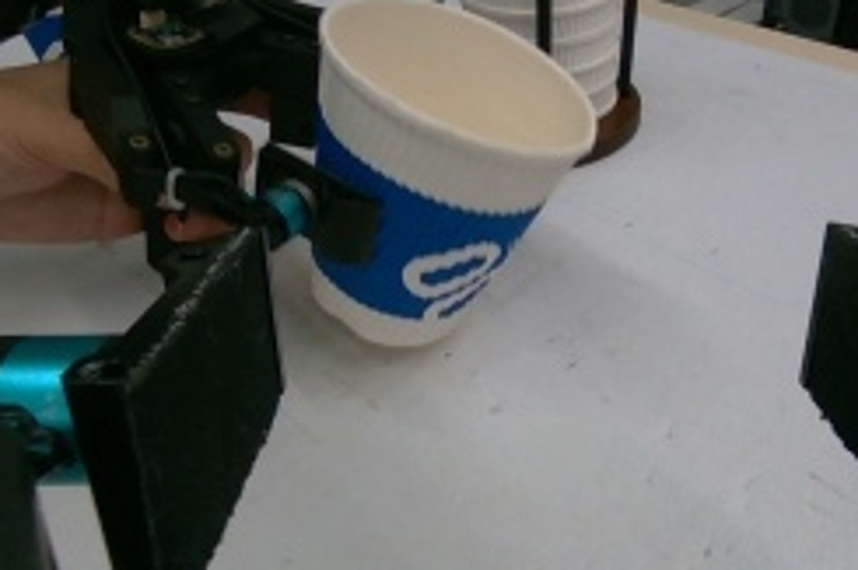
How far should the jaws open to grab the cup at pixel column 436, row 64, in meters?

0.07 meters

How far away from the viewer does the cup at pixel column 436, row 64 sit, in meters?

0.25 meters

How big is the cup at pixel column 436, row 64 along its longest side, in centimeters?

10 centimeters

